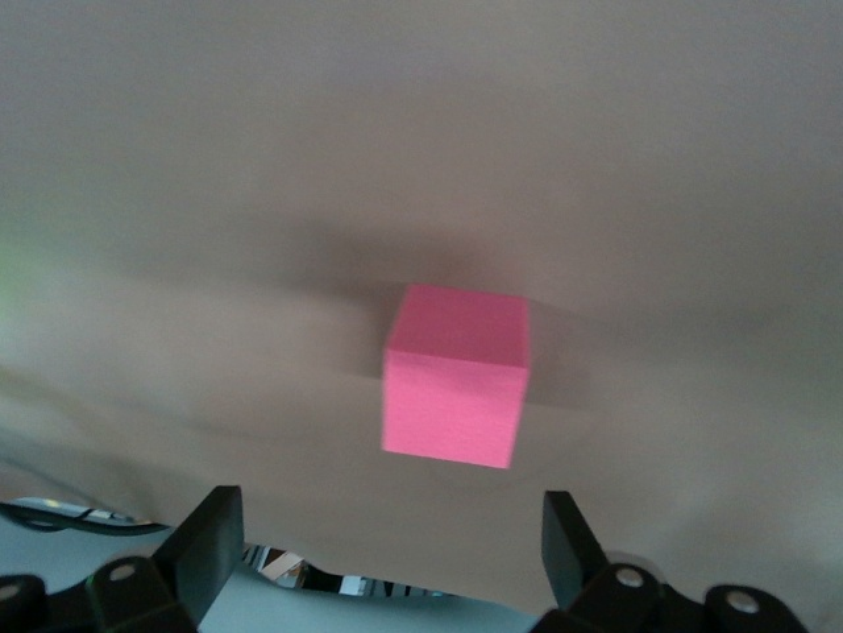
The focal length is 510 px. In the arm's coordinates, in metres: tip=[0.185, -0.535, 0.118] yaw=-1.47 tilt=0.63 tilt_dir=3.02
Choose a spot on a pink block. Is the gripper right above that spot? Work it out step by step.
Pink block: pixel (457, 346)
Going straight down, the gripper lands at: (423, 375)
Gap right in the picture ≈ 0.013 m
Gap up in the picture ≈ 0.009 m
Picture right, in the arm's axes = (cos(yaw), sin(yaw)) = (cos(-1.47), sin(-1.47)) = (0.101, -0.995)
Picture up, in the arm's axes = (-sin(yaw), cos(yaw)) = (0.995, 0.101)
Move = gap right × picture right + gap up × picture up = 0.013 × (0.101, -0.995) + 0.009 × (0.995, 0.101) = (0.010, -0.012) m
Goal = tip + move = (0.185, -0.535) + (0.010, -0.012) = (0.195, -0.547) m
Distance to move = √(0.010² + (-0.012)²) = 0.016 m
Lined up (within 0.02 m)? 0.016 < 0.02, so yes
